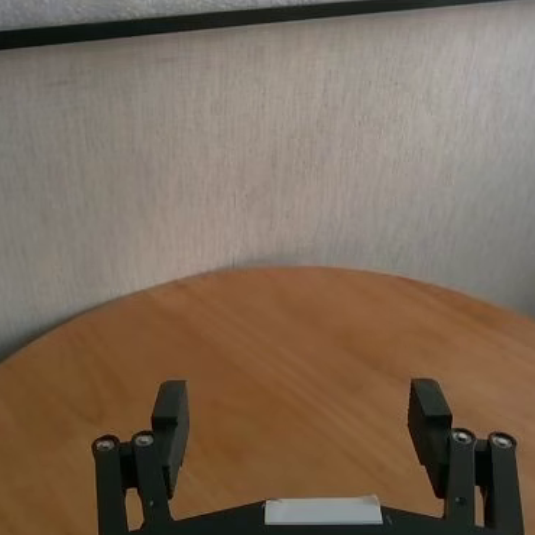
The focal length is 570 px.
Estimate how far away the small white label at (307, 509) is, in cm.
11.5
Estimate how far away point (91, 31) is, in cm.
37.4
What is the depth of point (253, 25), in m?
0.460
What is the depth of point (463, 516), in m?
0.116
